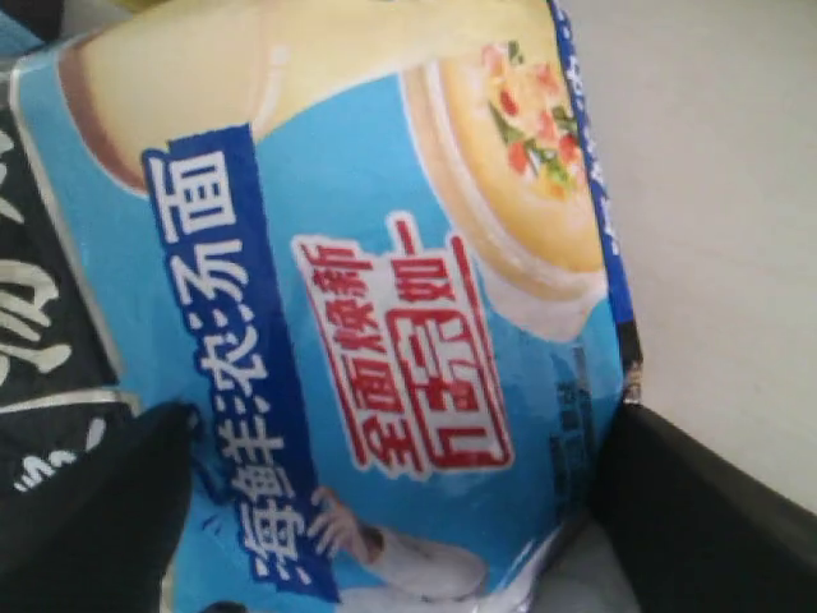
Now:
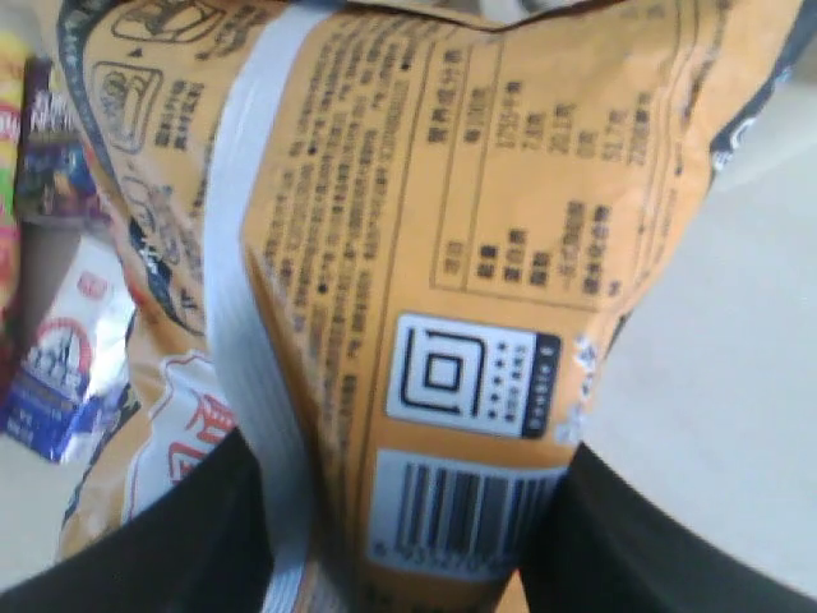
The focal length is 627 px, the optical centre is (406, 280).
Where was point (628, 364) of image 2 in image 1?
out of view
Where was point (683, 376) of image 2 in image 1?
out of view
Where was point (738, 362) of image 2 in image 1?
out of view
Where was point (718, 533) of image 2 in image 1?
out of view
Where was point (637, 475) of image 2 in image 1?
out of view
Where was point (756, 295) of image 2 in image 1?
out of view
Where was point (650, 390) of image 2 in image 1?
out of view
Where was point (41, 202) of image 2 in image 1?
out of view
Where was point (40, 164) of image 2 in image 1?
out of view
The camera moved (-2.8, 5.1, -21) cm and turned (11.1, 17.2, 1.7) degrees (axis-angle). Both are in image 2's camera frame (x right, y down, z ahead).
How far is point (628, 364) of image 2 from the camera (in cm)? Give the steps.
In image 1: out of view, so can't triangulate
Estimated depth ≈ 32.0 cm
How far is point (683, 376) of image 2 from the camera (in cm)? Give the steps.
In image 1: out of view, so can't triangulate
Estimated depth ≈ 31.5 cm
